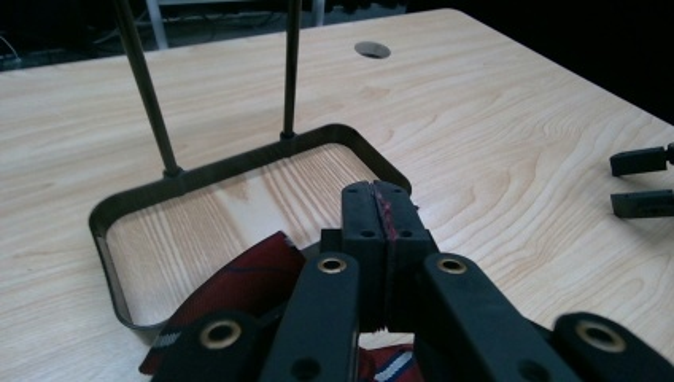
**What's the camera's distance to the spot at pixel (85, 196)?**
roughly 248 mm

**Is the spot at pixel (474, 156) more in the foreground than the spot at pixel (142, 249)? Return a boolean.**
false

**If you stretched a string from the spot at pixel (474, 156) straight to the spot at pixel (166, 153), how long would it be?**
roughly 270 mm

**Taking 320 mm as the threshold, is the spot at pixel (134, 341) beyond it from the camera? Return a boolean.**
false

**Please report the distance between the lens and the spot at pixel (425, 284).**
roughly 72 mm

